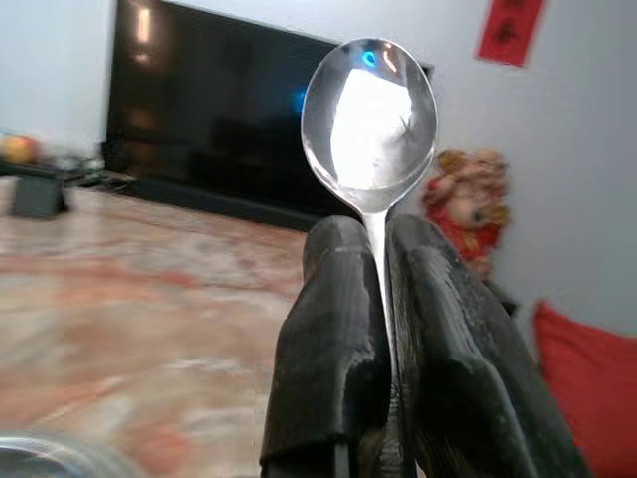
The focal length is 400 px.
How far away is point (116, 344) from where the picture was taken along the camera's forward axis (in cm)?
37.1

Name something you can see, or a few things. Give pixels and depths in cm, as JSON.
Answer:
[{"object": "spoon", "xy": [370, 116], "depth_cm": 11.8}]

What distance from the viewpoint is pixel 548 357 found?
0.86m

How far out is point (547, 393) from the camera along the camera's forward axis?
0.06 meters

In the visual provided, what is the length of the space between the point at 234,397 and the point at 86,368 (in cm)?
12.5

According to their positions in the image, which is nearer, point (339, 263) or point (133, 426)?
point (339, 263)

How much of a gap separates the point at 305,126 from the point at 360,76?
23 mm

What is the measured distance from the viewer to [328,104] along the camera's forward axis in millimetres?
120

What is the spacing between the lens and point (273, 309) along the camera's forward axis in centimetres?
50.5

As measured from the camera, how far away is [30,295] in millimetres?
419

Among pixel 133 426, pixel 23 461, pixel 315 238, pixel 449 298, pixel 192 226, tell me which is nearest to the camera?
pixel 449 298

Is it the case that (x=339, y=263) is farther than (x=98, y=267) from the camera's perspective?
No

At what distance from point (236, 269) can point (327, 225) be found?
20.86 inches

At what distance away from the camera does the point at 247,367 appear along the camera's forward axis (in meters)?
0.38

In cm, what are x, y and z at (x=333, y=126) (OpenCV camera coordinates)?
(0.5, -3.1, 11.9)

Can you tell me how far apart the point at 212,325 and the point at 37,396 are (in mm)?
174

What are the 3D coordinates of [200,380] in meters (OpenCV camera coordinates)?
(-0.102, 0.131, 0.346)

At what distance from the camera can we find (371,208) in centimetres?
11.2
